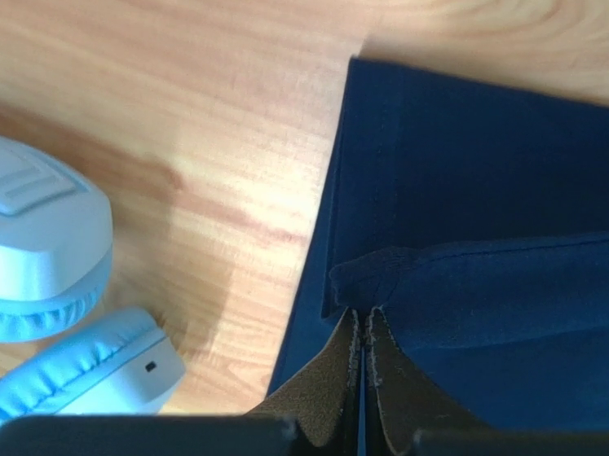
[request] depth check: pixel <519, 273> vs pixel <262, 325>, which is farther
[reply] pixel <262, 325>
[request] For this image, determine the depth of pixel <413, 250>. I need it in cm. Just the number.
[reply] 22.8
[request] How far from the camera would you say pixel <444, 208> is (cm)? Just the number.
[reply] 22.5
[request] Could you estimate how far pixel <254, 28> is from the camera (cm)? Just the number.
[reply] 22.1
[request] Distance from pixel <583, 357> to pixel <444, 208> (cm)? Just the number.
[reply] 10.3
